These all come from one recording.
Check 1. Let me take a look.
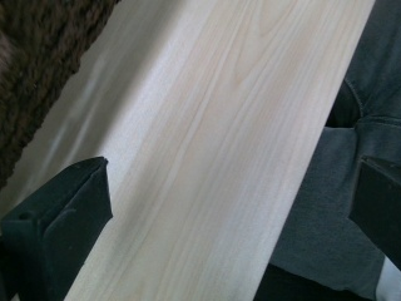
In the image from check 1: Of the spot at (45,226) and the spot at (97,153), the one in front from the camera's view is the spot at (45,226).
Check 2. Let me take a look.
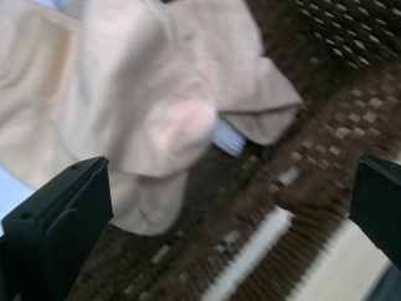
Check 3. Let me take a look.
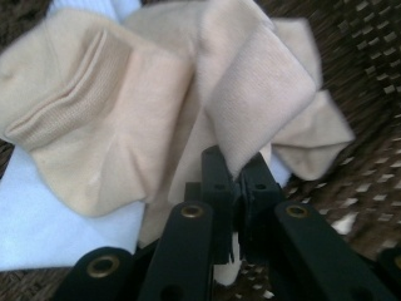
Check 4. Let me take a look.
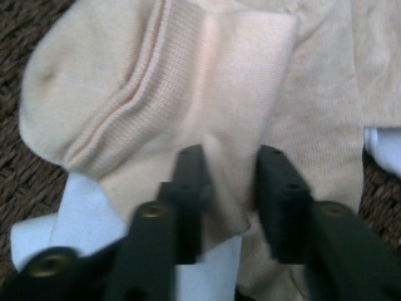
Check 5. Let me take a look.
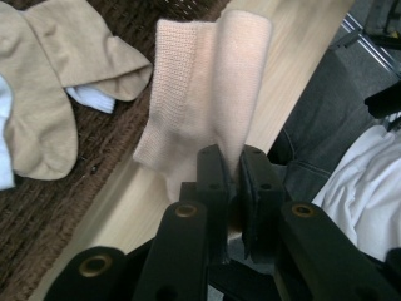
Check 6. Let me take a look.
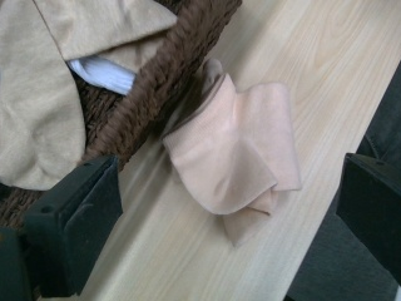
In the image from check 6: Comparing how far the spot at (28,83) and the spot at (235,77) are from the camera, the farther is the spot at (235,77).
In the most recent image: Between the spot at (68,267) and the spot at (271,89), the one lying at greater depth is the spot at (271,89).
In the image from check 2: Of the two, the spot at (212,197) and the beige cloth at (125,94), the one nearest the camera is the beige cloth at (125,94).
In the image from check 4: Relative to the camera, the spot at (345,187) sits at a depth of 12.6 cm.
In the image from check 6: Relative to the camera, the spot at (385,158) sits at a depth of 37.0 cm.
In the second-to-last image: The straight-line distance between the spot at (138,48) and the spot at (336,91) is 35.6 cm.
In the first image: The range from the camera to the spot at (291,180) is 18.2 cm.
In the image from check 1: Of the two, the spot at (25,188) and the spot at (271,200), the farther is the spot at (271,200).
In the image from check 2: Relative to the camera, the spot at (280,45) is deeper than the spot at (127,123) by 5.5 cm.
